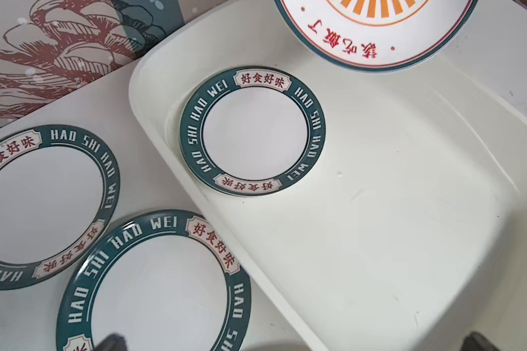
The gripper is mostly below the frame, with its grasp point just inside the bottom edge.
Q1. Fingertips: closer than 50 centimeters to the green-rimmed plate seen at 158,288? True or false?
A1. True

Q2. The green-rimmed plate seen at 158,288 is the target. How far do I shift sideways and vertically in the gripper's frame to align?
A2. 13.7 centimeters left, 18.5 centimeters down

